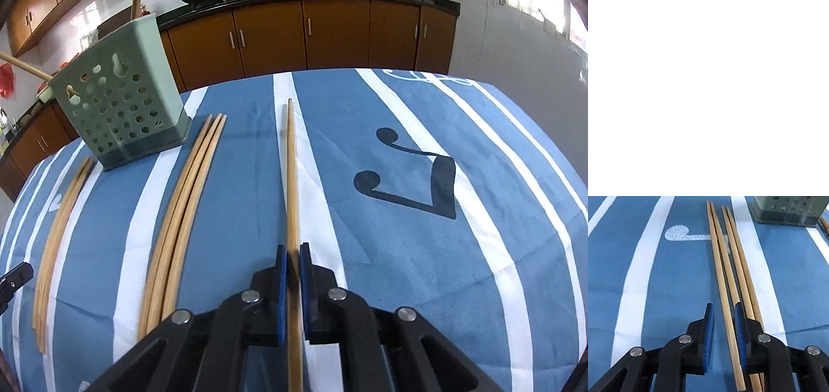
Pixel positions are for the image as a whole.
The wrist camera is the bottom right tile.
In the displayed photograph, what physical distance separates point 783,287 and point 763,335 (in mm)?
104

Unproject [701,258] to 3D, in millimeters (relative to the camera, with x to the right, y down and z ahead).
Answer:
(-8, -40, 180)

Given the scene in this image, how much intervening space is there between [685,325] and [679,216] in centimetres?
16.4

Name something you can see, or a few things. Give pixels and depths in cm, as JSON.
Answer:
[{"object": "blue striped cloth", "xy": [594, 280], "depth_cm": 15.7}]

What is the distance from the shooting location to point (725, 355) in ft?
0.42

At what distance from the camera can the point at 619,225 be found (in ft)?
0.67

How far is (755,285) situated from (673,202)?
0.20 metres

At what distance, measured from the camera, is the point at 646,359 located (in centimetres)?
7.0

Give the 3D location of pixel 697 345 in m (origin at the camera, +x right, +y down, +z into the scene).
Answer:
(-0.006, 0.026, 0.080)

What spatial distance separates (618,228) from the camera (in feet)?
0.66

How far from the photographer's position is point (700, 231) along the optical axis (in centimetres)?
20.3

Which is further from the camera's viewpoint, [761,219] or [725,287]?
[761,219]

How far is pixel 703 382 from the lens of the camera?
0.12m

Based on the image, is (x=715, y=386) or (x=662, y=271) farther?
(x=662, y=271)

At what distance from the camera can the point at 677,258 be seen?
0.583 feet

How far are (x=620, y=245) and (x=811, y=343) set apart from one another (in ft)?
0.82

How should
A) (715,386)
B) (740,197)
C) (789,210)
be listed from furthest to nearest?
(740,197), (789,210), (715,386)

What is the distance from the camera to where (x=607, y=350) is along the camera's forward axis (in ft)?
0.40
